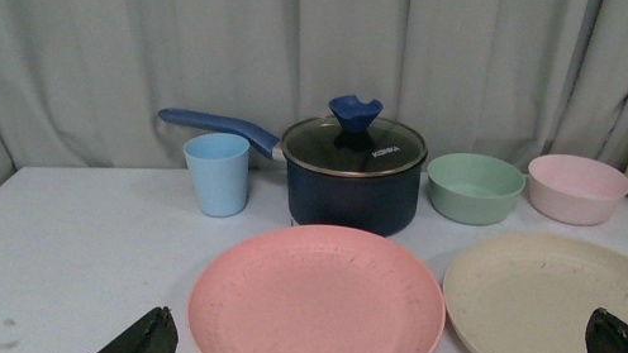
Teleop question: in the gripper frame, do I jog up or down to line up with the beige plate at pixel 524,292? down
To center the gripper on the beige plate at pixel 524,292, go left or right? right
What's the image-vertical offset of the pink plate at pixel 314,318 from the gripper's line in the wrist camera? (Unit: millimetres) down: 251 mm
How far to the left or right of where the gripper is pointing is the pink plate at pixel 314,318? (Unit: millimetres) left: 17 mm
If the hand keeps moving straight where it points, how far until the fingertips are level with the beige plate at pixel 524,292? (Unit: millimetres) approx. 308 mm
